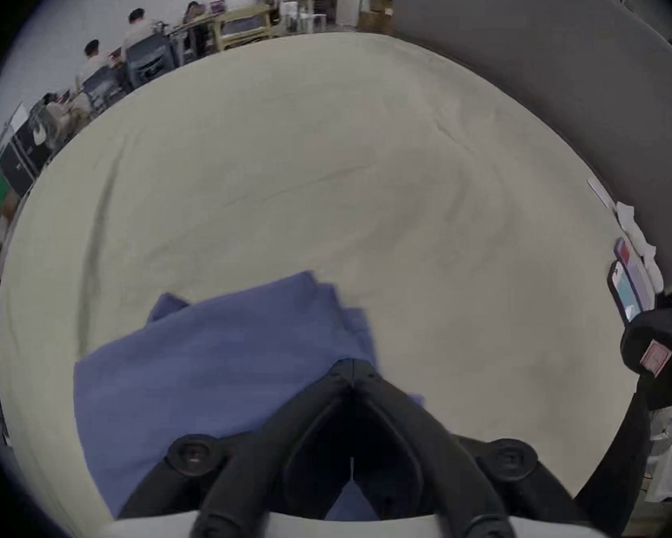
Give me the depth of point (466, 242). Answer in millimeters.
The camera is 186 millimetres from point (466, 242).
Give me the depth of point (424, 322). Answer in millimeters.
The camera is 158 millimetres from point (424, 322).
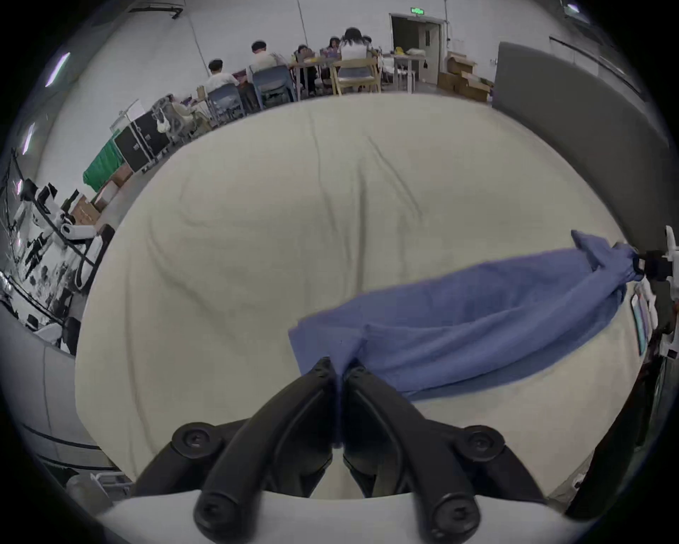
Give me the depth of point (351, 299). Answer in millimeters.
The camera is 217 millimetres from point (351, 299).
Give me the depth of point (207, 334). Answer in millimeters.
The camera is 218 millimetres from point (207, 334).
